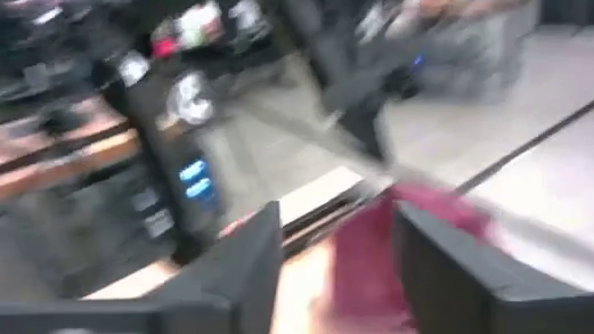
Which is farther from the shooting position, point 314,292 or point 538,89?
point 538,89

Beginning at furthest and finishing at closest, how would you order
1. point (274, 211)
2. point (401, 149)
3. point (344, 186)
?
point (401, 149) > point (344, 186) > point (274, 211)

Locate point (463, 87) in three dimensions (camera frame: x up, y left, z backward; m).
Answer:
(0.751, -1.570, -3.402)

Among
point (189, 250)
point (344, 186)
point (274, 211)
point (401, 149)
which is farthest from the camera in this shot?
point (401, 149)

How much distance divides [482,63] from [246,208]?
2.387 m

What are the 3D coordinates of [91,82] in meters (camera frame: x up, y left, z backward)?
(0.105, 0.255, -0.463)

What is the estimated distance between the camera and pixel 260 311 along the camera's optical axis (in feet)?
0.255

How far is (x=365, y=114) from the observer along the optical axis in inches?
13.98

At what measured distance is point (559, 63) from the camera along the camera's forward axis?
3702 mm

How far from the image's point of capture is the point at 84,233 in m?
2.268

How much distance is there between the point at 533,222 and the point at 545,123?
4.117ft

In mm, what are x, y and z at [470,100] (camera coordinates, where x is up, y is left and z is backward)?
(608, -1597, -3325)

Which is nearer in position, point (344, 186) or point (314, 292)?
point (314, 292)

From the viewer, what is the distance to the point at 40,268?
154.4cm

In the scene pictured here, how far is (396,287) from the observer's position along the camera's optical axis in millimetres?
524

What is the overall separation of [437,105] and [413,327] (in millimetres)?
3271

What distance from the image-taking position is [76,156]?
140.7 centimetres

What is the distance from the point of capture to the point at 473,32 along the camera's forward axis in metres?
3.083

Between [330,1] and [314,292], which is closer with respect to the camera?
[330,1]

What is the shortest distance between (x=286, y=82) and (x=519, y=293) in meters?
5.039

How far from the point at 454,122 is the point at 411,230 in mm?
3222

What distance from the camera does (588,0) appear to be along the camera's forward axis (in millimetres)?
3856

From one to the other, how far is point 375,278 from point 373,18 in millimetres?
350
